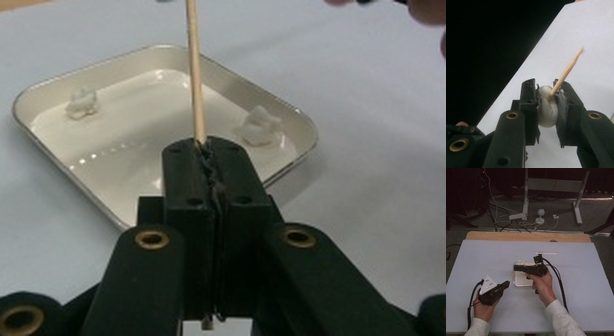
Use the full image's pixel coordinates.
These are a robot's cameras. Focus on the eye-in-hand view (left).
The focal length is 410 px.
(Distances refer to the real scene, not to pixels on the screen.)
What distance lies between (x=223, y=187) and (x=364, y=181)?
203 millimetres

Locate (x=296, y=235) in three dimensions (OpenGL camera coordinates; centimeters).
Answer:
(1.3, -1.2, -7.8)

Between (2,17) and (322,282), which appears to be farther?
(2,17)

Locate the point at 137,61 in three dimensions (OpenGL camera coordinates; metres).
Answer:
(-0.065, 0.082, -0.307)

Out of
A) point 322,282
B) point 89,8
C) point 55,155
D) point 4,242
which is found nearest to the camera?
point 322,282

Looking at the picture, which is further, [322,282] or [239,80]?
[239,80]

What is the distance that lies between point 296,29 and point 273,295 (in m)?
0.399

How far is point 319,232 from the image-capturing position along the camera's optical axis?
0.079m

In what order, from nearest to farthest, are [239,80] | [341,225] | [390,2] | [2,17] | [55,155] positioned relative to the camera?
[55,155]
[341,225]
[239,80]
[2,17]
[390,2]

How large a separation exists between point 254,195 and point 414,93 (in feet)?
1.069

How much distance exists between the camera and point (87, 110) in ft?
0.855

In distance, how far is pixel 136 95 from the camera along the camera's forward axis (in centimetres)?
29.1

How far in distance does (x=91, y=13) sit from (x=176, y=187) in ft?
1.174

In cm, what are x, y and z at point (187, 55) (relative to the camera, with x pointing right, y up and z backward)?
(-2.9, 8.8, -32.1)

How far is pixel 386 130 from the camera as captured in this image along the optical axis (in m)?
0.314

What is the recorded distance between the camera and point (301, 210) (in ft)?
0.788

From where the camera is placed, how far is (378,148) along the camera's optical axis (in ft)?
0.974

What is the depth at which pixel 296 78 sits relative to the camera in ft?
1.154

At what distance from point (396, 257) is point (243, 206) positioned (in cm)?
17.6

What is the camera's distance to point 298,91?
33.7 centimetres

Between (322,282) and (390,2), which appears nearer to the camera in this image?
(322,282)

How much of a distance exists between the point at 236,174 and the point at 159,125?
18.8cm

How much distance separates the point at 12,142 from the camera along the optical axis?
237 millimetres
